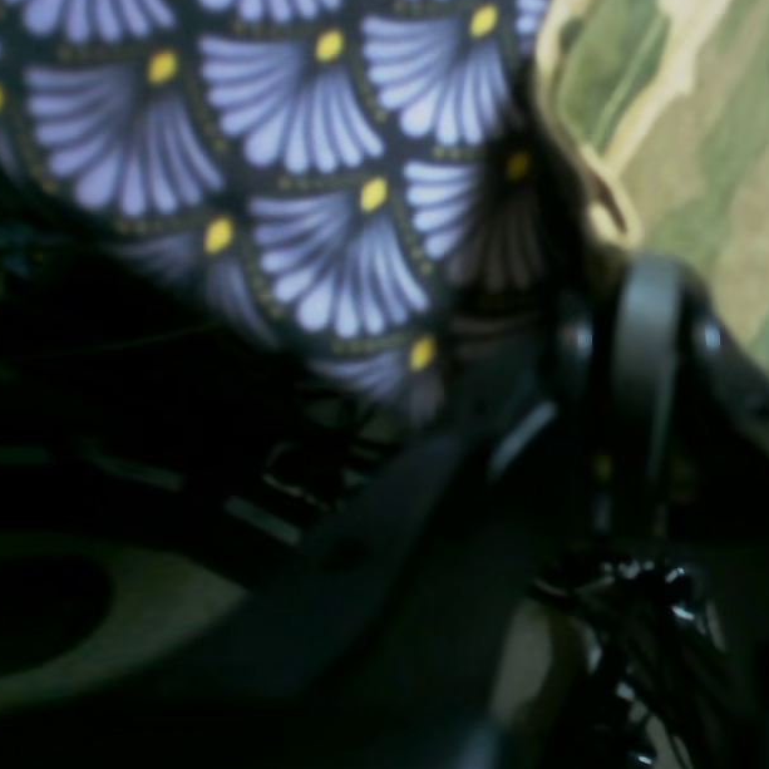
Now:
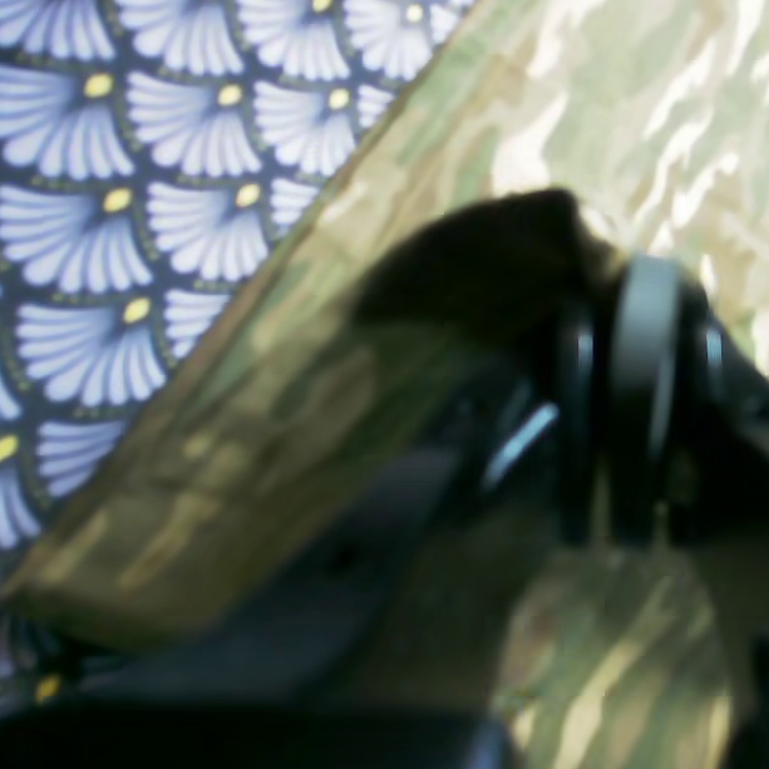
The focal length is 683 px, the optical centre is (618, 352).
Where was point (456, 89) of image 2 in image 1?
out of view
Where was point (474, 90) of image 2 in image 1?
out of view
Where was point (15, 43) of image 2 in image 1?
out of view
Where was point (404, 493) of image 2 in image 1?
on the gripper
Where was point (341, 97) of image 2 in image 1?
out of view
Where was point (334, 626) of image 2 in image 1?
on the gripper
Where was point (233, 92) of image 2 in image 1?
out of view
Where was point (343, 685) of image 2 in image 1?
on the gripper
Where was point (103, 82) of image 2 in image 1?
out of view
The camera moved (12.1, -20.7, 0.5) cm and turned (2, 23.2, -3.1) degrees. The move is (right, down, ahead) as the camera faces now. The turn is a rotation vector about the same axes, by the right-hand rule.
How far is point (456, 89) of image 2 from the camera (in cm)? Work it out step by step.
Match in image 1: out of view, so can't triangulate
Estimated depth ≈ 22.4 cm
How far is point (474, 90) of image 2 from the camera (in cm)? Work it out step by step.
Match in image 1: out of view, so can't triangulate
Estimated depth ≈ 22.7 cm
